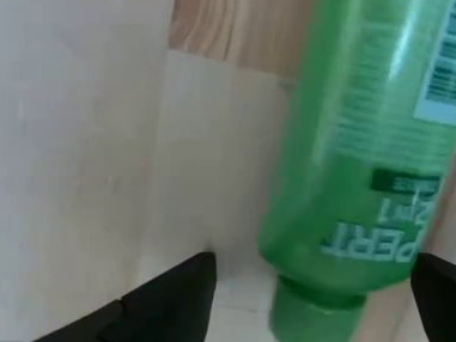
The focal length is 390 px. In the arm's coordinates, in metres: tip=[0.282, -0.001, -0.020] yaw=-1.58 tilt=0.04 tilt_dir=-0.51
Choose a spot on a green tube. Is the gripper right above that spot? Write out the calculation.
Green tube: at (405, 38)
Going straight down, the gripper lands at: (314, 268)
Offset right in the picture ≈ 0.010 m
Offset up in the picture ≈ 0.057 m
Picture right, in the arm's axes = (cos(yaw), sin(yaw)) = (cos(-1.58), sin(-1.58)) = (-0.009, -1.000)
Picture up, in the arm's axes = (-sin(yaw), cos(yaw)) = (1.000, -0.009)
Move = offset right × picture right + offset up × picture up = 0.010 × (-0.009, -1.000) + 0.057 × (1.000, -0.009) = (0.057, -0.011) m
New position = tip + move = (0.282, -0.001) + (0.057, -0.011) = (0.339, -0.012) m
Length of the move = √(0.057² + (-0.011)²) = 0.058 m
Lined up (within 0.02 m)? 0.058 ≥ 0.02, so no
